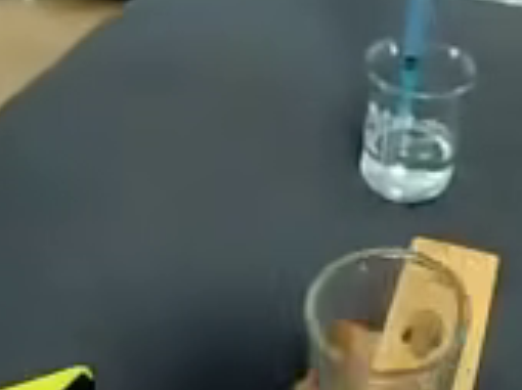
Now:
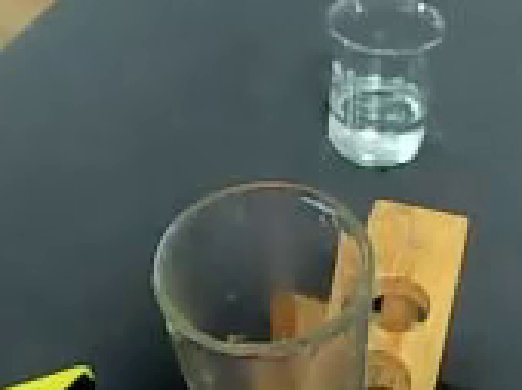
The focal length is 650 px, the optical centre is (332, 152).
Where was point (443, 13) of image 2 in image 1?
[475, 59]
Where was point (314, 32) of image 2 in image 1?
[349, 71]
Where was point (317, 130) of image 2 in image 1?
[350, 165]
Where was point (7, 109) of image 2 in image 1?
[48, 133]
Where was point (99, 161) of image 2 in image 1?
[140, 188]
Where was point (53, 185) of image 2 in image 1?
[95, 210]
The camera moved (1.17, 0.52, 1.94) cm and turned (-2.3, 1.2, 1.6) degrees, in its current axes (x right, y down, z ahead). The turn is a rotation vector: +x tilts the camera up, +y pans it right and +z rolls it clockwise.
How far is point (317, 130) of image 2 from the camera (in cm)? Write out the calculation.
Same point in image 1: (350, 165)
Lens distortion: small
Corrected for the turn = (350, 165) rotated by (2.3, -1.2, -1.6) degrees = (336, 139)
Parallax in x = 336 − 317 = 19 px
Pixels from centre = 336 − 332 = 4 px
Depth = (focal length × move right − pixels from centre × move ahead) ÷ parallax = (650 × 1.17 − 4 × 1.94) ÷ 19 = (760.5 − 7.76) ÷ 19 = 752.74 ÷ 19 = 39.6 cm
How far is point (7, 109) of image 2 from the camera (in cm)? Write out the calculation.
Same point in image 1: (48, 133)
Lens distortion: too large to triangulate
Depth by eye ≈ 41.2 cm
